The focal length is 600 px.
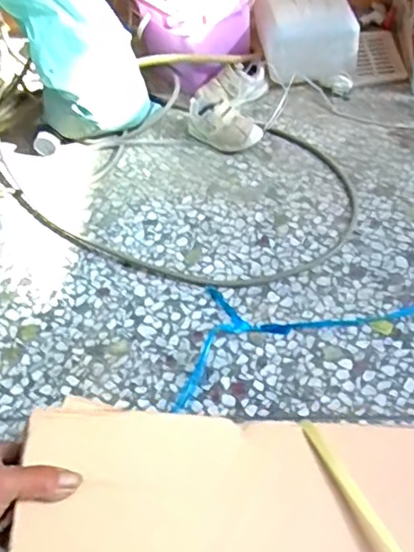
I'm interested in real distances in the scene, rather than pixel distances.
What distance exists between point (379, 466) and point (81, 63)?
87.7 centimetres

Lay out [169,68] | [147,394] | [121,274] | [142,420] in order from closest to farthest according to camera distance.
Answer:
1. [142,420]
2. [147,394]
3. [121,274]
4. [169,68]

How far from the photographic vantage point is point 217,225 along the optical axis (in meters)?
1.014

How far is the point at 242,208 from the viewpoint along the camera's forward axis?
3.379 feet

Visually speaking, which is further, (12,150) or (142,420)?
(12,150)

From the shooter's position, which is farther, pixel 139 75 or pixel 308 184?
pixel 139 75

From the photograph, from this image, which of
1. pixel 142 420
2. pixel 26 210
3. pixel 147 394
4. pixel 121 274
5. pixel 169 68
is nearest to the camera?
pixel 142 420

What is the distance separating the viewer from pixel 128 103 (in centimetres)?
115.4

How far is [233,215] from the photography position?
1.024m

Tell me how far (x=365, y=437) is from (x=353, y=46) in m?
0.870

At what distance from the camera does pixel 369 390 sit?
79.9 cm

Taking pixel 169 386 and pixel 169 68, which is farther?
pixel 169 68

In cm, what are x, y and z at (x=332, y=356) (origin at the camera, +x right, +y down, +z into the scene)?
(17.6, 11.3, 83.8)

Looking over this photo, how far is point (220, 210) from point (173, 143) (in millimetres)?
209

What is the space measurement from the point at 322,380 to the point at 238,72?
2.164 feet

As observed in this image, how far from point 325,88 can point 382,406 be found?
26.83 inches

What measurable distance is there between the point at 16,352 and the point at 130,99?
21.12 inches

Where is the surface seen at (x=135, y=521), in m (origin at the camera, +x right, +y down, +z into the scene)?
(-0.055, 0.187, 0.454)

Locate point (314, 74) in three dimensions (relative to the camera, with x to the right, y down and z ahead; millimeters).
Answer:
(212, -396, 1184)

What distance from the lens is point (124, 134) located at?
46.23 inches

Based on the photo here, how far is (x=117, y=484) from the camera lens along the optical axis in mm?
465

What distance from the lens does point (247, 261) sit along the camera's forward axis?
958mm

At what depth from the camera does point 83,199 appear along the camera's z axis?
3.524ft
